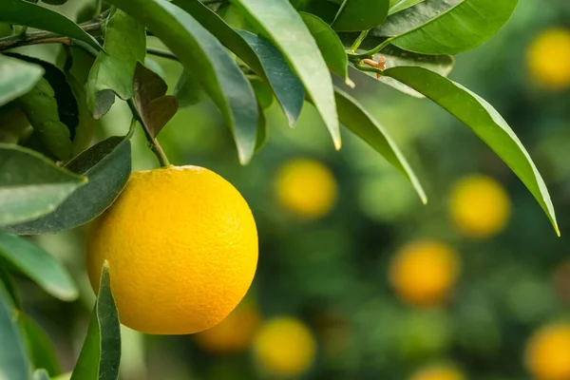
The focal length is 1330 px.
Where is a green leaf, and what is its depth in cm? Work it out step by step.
Pixel: (479, 125)
Endpoints: (403, 66), (559, 232)
Size in the image = sqrt((559 - 403)^2 + (232 - 66)^2) = 228 px
Physical size ≈ 9.8 cm
Distance = focal length * physical size / size in the image = 1330 * 9.8 / 228 = 57.2 cm
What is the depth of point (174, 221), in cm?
56.8
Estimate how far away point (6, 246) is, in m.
0.47
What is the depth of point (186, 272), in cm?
57.0
